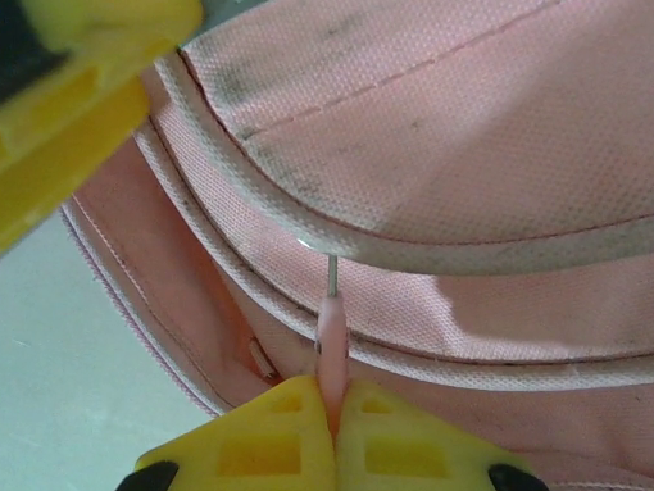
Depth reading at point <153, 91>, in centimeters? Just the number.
10.4
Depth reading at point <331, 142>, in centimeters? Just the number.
9.6
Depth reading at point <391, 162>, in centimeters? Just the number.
9.4
